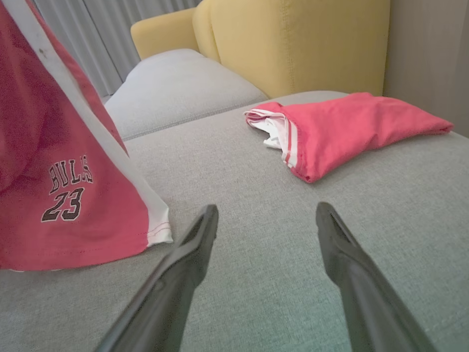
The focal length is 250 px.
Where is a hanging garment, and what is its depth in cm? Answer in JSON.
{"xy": [44, 181], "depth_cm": 21.6}
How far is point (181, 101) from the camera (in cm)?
67.5
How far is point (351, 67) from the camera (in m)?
0.637
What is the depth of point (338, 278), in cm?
8.0
